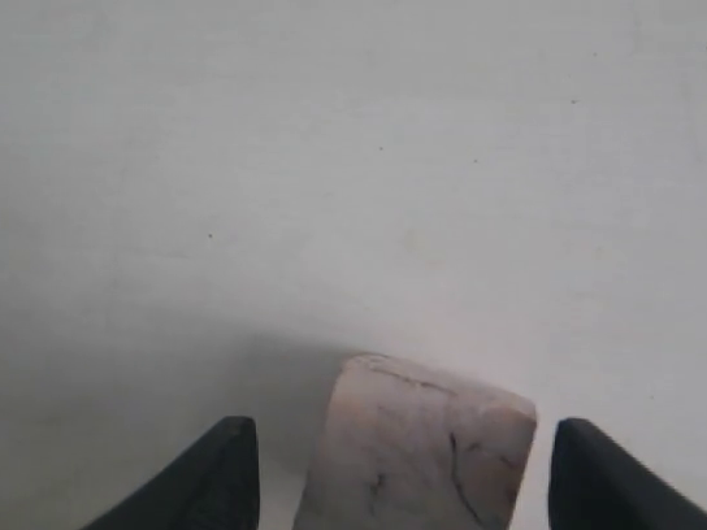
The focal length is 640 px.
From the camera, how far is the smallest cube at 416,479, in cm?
around 12.0 centimetres

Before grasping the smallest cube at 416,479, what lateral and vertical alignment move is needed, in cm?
0.1 centimetres to the right, then 0.2 centimetres down

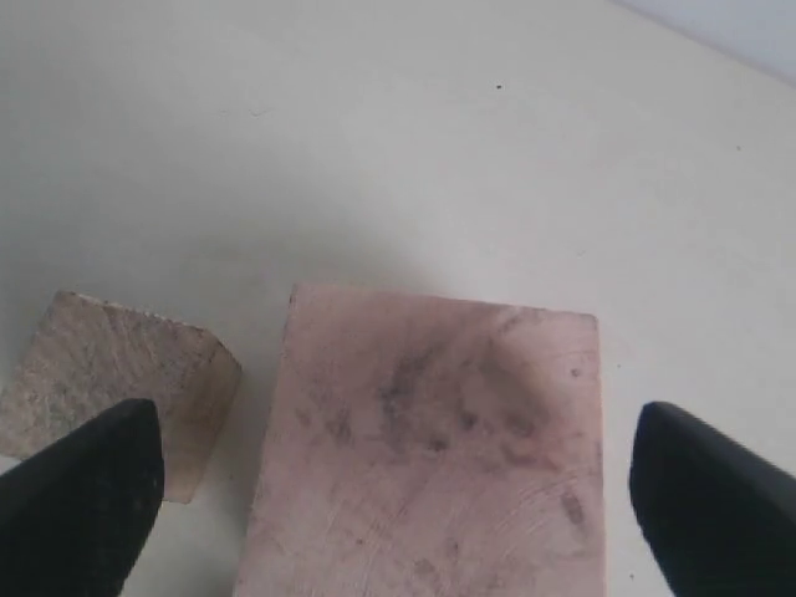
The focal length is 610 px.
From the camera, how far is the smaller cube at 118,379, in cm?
around 18.0 centimetres

